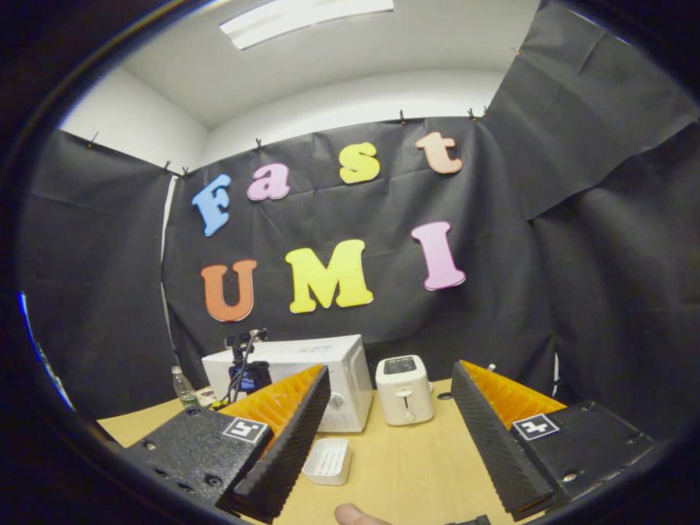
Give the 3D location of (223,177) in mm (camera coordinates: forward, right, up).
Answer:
(1189, -720, 532)

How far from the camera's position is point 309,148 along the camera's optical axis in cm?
122.1

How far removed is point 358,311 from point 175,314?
3.043 ft

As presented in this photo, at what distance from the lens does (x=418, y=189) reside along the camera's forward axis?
1.041 metres

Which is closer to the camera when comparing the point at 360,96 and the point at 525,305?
the point at 525,305

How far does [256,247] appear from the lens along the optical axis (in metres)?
1.120

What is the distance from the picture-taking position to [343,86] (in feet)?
5.333

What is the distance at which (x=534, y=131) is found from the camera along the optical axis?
2.134ft

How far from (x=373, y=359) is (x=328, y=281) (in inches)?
16.05

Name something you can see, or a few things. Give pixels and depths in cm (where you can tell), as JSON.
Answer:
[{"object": "table", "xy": [409, 472]}, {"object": "microwave", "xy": [352, 383], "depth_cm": 52.9}, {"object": "small white tray", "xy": [329, 461]}, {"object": "toaster", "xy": [405, 386], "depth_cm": 50.3}]

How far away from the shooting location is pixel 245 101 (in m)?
1.815

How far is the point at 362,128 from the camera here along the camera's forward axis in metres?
1.200

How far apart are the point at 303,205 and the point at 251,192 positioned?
0.991ft

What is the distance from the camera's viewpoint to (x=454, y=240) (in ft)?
3.113

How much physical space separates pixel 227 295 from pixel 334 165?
0.876 meters

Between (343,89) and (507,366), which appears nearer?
(507,366)

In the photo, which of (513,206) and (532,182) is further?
(513,206)

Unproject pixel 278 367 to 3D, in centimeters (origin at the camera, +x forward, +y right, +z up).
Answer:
(53.1, -17.9, -28.1)
